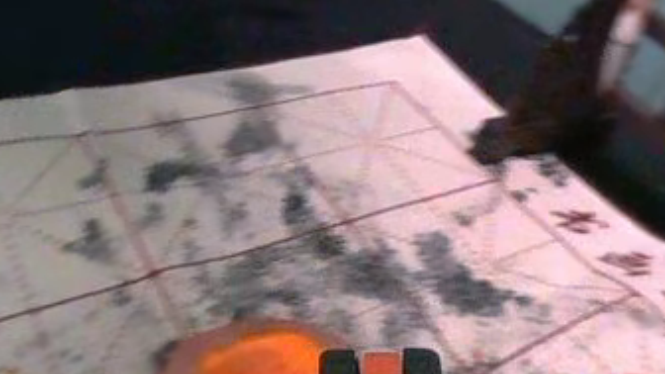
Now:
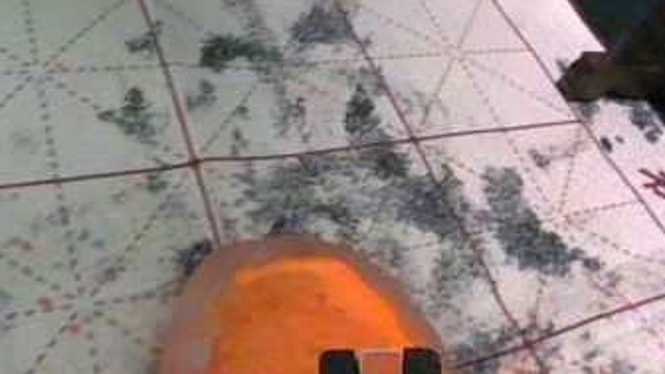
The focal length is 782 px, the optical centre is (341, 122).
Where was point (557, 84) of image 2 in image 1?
[469, 151]
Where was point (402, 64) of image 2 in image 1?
[327, 159]
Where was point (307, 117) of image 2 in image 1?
[249, 218]
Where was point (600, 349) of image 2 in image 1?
[540, 370]
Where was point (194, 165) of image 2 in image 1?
[154, 276]
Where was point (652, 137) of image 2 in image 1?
[560, 183]
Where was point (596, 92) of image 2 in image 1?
[505, 152]
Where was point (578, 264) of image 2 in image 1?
[511, 302]
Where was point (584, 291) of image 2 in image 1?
[520, 325]
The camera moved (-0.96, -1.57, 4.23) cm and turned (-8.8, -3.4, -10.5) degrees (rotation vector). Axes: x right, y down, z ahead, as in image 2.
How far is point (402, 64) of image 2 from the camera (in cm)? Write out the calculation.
Match in image 1: (327, 159)
Lens distortion: small
Without the rotation = (327, 159) rotated by (8.8, 3.4, 10.5) degrees = (378, 40)
Shift in x = 378 - 402 = -24 px
Pixels from centre = 378 - 341 = 37 px
Depth = (focal length · move right - pixels from centre · move ahead) / shift = (782 · (-0.96) - 37 · 4.23) / (-24) = (-750.72 - 156.51) / (-24) = -907.23 / (-24) = 37.8 cm
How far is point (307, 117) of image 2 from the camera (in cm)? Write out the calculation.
Match in image 1: (249, 218)
Lens distortion: small
Without the rotation = (249, 218) rotated by (8.8, 3.4, 10.5) degrees = (291, 84)
Shift in y = 84 - 117 = -33 px
Pixels from centre = 84 - 122 = -38 px
Depth = (focal length · move down - pixels from centre · move ahead) / shift = (782 · (-1.57) - (-38) · 4.23) / (-33) = (-1227.74 - (-160.74)) / (-33) = -1067 / (-33) = 32.3 cm
